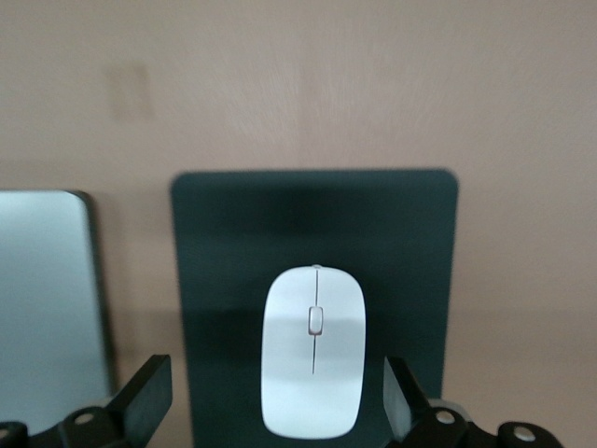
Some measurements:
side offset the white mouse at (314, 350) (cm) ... 1.8 right
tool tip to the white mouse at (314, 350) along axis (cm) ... 4.8
